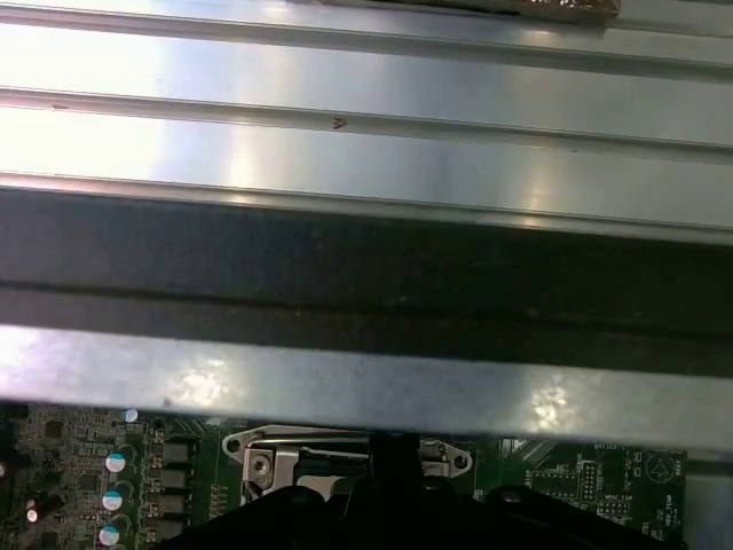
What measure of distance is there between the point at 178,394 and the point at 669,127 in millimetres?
244

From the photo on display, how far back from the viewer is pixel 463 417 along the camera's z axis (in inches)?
5.10

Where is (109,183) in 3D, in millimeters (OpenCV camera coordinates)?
(-122, -46, 217)

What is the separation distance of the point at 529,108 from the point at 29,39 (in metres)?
0.24

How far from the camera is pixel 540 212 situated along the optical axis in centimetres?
22.1

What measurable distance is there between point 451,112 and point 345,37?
63mm

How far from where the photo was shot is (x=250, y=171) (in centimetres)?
22.0

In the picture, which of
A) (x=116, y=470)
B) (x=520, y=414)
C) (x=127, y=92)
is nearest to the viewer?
(x=520, y=414)

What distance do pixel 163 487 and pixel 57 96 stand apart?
188 mm

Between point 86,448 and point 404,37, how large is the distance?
0.23 meters

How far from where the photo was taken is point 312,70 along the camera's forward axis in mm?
217

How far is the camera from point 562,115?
8.60 inches

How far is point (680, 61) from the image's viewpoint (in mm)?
217

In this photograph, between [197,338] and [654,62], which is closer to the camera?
[197,338]

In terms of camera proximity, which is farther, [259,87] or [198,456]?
[259,87]

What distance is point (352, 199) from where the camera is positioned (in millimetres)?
221

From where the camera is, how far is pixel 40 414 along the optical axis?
0.610 ft

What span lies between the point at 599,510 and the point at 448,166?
0.543ft

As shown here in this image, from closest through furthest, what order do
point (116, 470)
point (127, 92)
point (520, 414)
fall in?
point (520, 414), point (116, 470), point (127, 92)

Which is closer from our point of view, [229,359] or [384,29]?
[229,359]

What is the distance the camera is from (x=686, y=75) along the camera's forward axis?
21.7 cm

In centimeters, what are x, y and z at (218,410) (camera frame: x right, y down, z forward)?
(-4.2, 3.7, 13.0)

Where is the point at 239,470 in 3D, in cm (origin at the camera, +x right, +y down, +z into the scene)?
(-5.1, 7.8, 18.6)
